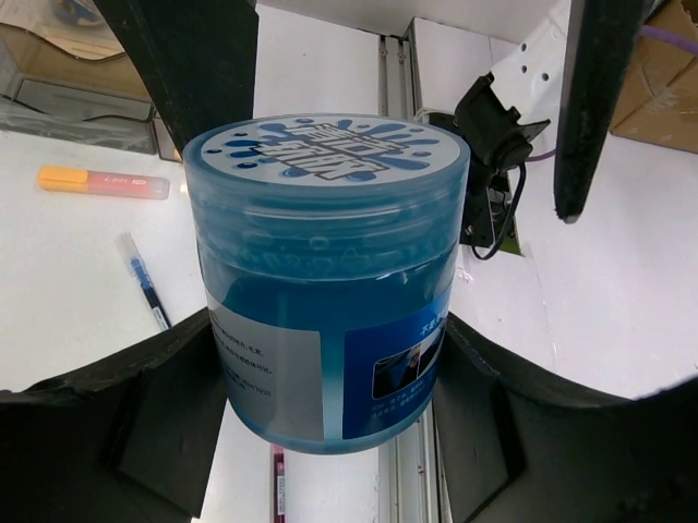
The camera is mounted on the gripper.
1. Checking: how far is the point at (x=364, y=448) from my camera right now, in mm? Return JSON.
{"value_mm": 110}
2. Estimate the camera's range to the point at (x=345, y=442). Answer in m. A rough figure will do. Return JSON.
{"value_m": 0.11}
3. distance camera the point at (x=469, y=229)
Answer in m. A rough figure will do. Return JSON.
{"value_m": 0.52}
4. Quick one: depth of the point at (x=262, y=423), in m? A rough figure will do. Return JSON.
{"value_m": 0.11}
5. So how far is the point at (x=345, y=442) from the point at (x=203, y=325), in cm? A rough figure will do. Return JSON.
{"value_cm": 5}
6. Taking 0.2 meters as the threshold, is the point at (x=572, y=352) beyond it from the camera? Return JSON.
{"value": true}
